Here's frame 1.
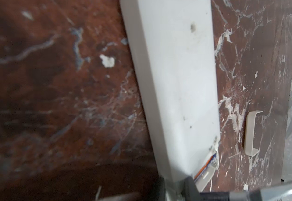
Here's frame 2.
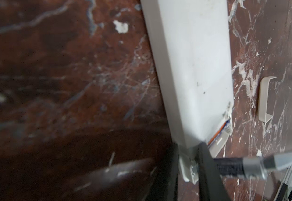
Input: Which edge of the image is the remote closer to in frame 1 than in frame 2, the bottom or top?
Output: Bottom
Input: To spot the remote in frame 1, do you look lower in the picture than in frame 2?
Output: Yes
